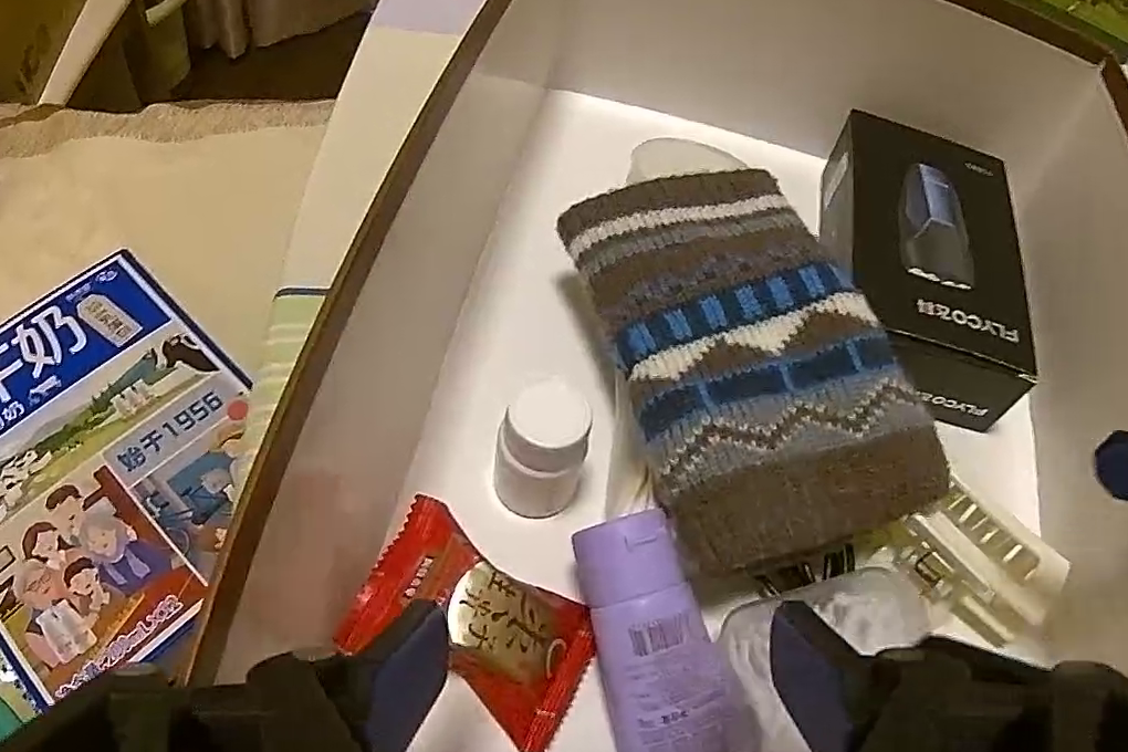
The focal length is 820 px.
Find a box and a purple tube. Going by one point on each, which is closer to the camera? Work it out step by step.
Box: at (914, 210), depth: about 31.0 cm
Purple tube: at (662, 669), depth: about 21.8 cm
Compare the depths: 21.8 < 31.0
Closer: purple tube
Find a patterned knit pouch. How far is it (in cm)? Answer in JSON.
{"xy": [785, 429], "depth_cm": 23.9}
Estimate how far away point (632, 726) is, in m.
0.218
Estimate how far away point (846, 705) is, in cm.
10.3
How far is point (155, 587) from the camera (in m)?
0.385
